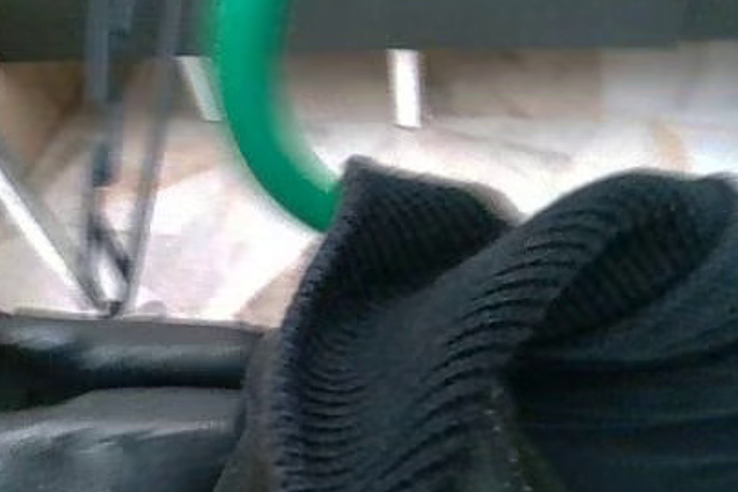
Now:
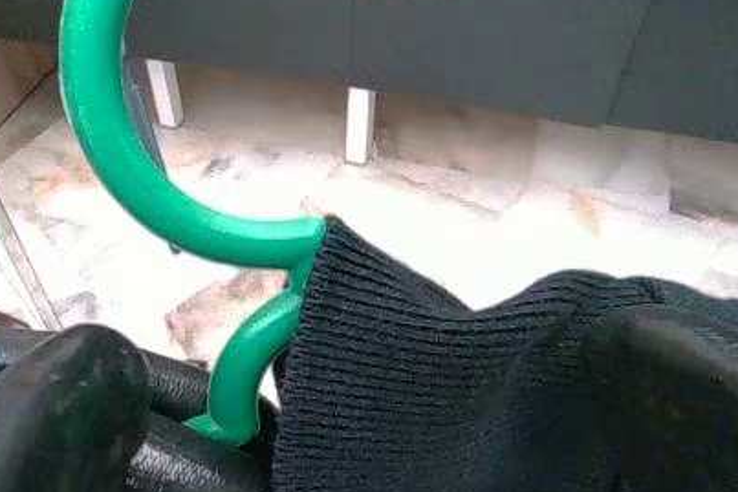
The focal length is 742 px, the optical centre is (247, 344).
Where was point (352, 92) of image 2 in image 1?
[394, 55]
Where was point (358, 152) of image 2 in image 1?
[409, 116]
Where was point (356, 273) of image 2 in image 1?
moved
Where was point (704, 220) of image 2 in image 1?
out of view
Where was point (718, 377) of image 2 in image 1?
on the gripper
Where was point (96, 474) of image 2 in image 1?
on the gripper
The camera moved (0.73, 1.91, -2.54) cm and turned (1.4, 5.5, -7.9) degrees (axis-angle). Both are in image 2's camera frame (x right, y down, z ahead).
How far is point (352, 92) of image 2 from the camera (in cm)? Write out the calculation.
Same point in image 1: (394, 55)
Lens distortion: small
Corrected for the turn = (394, 55) rotated by (-1.4, -5.5, 7.9) degrees = (356, 98)
Parallax in y = 98 - 92 = 6 px, too small to triangulate
Estimated depth ≈ 119.0 cm
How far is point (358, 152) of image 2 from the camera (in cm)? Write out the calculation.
Same point in image 1: (409, 116)
Lens distortion: small
Corrected for the turn = (409, 116) rotated by (-1.4, -5.5, 7.9) degrees = (363, 158)
Parallax in y = 158 - 152 = 6 px, too small to triangulate
Estimated depth ≈ 127.6 cm
